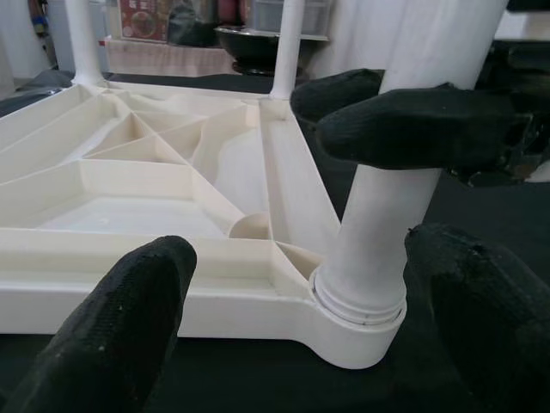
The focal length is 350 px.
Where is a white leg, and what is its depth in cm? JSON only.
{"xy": [82, 40], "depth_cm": 52.0}
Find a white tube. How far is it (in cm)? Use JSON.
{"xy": [290, 21], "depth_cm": 57.0}
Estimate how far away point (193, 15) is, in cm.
120.2
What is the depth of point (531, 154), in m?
0.12
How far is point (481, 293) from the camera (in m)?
0.07
